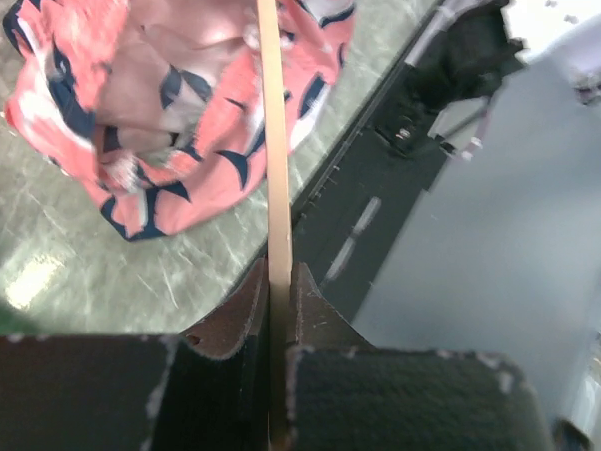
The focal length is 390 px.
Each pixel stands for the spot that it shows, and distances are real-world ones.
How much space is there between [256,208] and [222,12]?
18.7 centimetres

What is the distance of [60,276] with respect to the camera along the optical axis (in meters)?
0.34

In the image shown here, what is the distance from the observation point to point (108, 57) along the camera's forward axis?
0.744ft

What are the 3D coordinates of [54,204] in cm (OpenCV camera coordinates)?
(-21.9, -1.9, 34.6)

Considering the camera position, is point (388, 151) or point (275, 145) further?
point (388, 151)

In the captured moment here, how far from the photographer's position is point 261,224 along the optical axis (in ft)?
1.37

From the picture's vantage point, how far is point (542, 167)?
23.94 inches

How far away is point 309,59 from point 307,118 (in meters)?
0.06

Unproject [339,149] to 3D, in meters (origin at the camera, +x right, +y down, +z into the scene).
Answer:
(0.047, -0.091, 0.468)

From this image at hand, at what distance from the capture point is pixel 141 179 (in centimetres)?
28.0

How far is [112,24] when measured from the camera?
22.2 cm

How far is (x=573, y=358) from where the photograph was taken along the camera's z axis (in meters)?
0.58

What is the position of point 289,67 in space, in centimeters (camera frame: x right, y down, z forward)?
(-1.0, -15.1, 37.3)

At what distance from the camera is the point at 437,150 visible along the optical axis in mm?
525

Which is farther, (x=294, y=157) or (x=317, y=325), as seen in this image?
(x=294, y=157)

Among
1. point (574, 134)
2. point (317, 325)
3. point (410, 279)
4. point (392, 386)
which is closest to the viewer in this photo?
point (392, 386)

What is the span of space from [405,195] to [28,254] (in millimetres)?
404

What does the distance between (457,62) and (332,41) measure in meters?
0.14

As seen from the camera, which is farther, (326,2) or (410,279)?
(410,279)

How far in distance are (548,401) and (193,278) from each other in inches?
20.62

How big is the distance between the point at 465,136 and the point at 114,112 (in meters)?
0.45

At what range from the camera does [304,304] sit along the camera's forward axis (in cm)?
9.9

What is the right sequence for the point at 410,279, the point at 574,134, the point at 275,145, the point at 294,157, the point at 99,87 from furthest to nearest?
the point at 574,134 > the point at 410,279 > the point at 294,157 > the point at 99,87 > the point at 275,145
